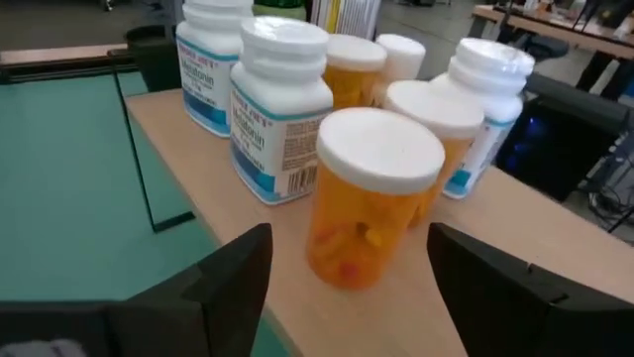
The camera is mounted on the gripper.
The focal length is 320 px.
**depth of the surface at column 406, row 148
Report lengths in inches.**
4.4 inches.

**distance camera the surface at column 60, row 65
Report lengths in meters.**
0.529 meters.

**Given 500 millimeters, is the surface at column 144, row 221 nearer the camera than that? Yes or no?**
Yes.

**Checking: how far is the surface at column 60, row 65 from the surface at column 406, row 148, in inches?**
25.5 inches.

